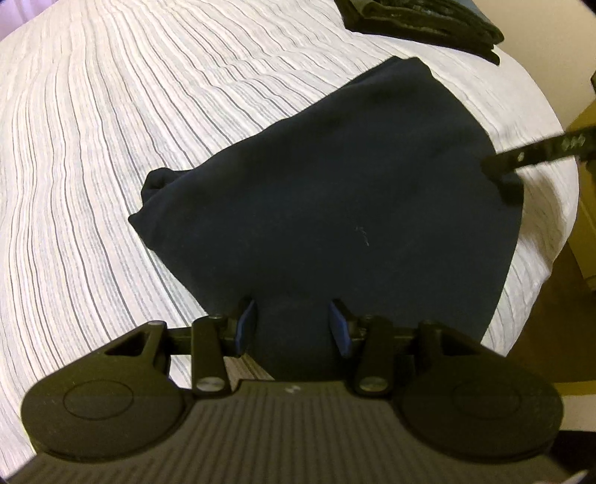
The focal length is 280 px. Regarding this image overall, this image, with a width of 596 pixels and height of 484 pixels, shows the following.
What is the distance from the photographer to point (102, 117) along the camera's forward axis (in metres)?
0.215

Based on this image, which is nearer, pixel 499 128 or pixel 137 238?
pixel 137 238

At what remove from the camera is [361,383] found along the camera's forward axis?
61 millimetres

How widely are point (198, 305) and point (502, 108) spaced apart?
17.80 inches

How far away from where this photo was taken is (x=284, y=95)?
0.238 metres

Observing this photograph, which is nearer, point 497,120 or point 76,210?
point 76,210

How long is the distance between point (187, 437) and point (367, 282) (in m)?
0.142

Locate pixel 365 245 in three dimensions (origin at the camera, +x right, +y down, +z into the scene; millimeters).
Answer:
(45, 1, 174)

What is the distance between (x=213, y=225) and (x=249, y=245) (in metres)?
0.028

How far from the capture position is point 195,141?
211 millimetres

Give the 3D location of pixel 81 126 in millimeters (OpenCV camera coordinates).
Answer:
(-225, -124, 211)

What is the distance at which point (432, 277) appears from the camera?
17.3 centimetres

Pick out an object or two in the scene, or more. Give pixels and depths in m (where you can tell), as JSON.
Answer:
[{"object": "brown floor", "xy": [548, 316]}, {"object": "white striped bedspread", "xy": [92, 148], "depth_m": 0.201}, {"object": "dark navy folded garment", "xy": [335, 193], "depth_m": 0.181}]

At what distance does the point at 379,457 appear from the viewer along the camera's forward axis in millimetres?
38

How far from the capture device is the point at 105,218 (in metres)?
0.181

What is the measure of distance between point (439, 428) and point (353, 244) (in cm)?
13.7

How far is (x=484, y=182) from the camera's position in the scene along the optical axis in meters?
0.210

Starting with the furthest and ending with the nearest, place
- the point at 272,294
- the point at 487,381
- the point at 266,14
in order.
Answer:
the point at 266,14 > the point at 272,294 > the point at 487,381
